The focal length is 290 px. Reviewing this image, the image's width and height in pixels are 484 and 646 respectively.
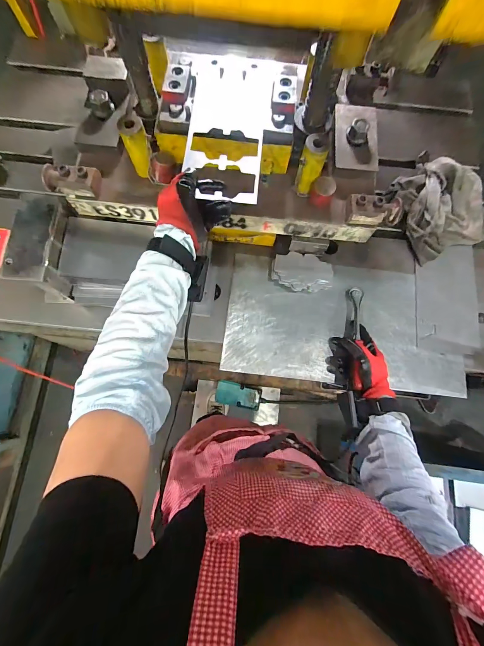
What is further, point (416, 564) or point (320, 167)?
point (320, 167)

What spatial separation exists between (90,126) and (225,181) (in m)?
0.318

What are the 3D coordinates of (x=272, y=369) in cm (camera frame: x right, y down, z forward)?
(6.2, 9.3, 59.8)

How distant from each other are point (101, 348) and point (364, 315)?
51.8cm

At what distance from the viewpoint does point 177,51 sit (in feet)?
1.782

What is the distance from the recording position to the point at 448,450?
5.067 feet

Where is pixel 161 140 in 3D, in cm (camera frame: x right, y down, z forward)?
(-14.0, -31.7, 50.9)

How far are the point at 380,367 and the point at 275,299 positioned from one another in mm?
243

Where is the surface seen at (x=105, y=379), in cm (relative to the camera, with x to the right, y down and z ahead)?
(-13.8, 5.7, 29.8)

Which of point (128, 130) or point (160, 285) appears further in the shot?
point (128, 130)

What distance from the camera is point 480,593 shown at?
18.3cm

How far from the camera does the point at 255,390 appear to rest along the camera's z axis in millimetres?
1322

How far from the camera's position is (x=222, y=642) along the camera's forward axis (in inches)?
6.25

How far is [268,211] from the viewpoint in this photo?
53.3 cm

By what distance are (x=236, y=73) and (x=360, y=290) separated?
46.2 cm

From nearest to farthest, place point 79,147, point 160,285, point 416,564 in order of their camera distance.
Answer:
point 416,564
point 160,285
point 79,147

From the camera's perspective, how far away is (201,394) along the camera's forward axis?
4.598 feet

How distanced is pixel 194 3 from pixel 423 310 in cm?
65.7

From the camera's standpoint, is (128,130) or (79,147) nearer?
(128,130)

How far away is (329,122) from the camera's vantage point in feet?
1.724

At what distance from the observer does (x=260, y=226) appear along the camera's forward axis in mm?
564

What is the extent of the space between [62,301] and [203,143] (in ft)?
1.414

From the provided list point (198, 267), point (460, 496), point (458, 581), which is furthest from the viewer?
point (460, 496)
